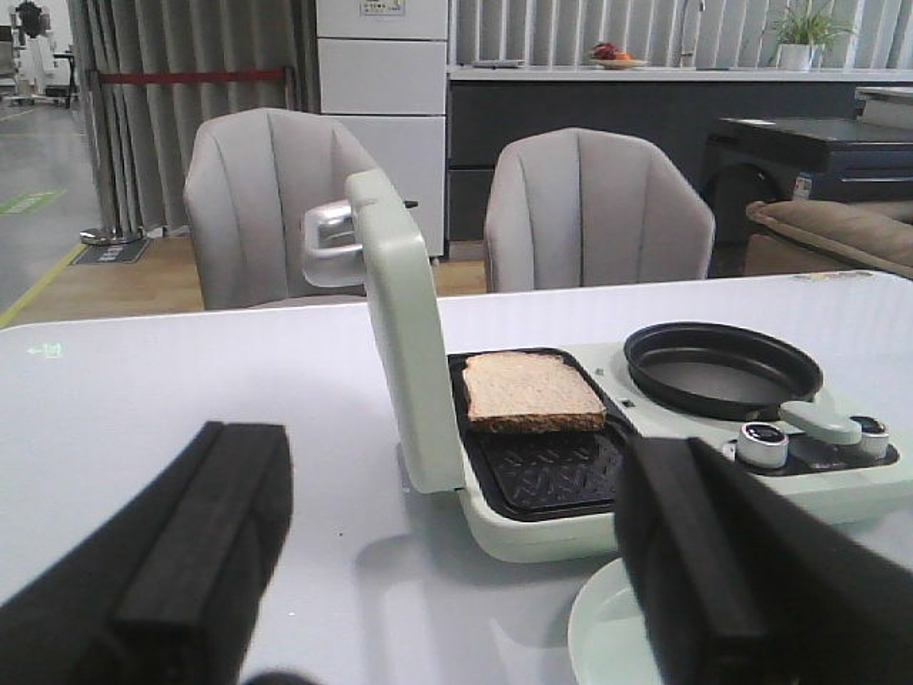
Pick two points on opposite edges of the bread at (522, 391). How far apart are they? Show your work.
Actual size: about 10.2 cm
Opposite edges: (467, 391), (594, 391)
Size in pixels = 594 - 467 = 127 px
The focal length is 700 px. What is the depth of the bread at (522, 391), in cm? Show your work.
Depth = focal length * actual size / size in pixels = 700 * 10.2 / 127 = 56.2 cm
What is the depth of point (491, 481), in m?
0.478
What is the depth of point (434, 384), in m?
0.375
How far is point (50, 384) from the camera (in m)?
0.724
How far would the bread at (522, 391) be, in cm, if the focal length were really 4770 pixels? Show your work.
Depth = focal length * actual size / size in pixels = 4770 * 10.2 / 127 = 383.1 cm
